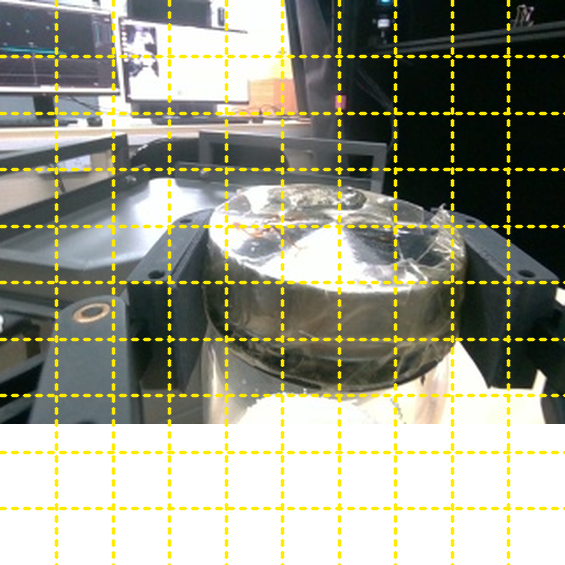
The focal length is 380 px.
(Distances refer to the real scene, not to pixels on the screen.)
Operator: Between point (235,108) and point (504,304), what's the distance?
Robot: about 2.21 m
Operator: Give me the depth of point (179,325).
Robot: about 0.07 m
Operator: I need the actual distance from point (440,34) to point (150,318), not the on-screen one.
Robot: about 1.57 m
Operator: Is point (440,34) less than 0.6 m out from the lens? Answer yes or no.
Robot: no
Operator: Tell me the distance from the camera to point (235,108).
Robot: about 2.18 m
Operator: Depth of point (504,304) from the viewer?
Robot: about 0.07 m
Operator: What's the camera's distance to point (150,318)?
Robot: about 0.07 m
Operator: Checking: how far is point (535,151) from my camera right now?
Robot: about 1.22 m
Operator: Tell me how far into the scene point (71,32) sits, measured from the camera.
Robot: about 1.61 m
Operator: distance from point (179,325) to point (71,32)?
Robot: about 1.92 m
